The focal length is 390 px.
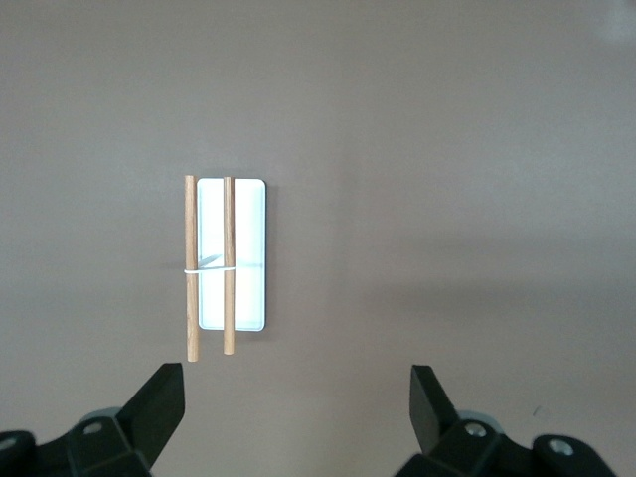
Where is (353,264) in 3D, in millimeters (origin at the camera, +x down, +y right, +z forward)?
(34, 50, 605)

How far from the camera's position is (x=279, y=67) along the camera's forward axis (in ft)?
1.902

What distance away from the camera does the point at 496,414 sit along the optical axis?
0.620 m

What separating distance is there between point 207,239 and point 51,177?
0.270m

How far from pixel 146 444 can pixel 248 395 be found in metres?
0.547

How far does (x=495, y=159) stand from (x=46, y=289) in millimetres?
744

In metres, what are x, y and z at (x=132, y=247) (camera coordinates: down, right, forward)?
(0.008, -0.302, 0.614)

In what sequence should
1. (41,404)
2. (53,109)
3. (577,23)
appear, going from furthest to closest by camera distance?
(41,404) > (53,109) > (577,23)

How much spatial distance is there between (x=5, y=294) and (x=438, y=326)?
2.319 ft

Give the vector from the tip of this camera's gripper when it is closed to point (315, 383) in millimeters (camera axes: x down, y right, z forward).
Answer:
(166, 1, 461)

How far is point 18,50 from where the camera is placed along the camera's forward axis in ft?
1.935

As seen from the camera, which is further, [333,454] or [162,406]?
[333,454]

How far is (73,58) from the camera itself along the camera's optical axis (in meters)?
0.588

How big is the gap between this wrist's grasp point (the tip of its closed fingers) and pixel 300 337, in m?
0.464

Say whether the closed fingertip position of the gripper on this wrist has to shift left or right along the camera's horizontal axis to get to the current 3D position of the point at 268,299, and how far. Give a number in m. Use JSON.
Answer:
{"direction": "left", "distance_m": 0.073}

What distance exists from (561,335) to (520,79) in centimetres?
40.2

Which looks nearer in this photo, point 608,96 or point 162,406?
point 162,406

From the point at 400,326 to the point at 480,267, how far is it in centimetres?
15.4

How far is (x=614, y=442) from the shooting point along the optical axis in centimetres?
61.8

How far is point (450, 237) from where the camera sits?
595 mm

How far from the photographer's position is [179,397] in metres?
0.148

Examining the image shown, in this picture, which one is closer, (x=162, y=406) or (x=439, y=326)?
(x=162, y=406)

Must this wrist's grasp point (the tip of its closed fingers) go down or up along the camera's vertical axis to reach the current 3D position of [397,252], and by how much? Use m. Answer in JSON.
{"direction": "up", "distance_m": 0.047}

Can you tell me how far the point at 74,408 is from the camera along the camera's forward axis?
64.2 centimetres

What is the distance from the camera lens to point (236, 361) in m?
0.626

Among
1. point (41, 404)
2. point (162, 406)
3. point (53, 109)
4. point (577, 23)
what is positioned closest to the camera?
point (162, 406)

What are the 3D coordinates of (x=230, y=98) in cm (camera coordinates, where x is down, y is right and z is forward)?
(-22.0, -13.9, 58.7)
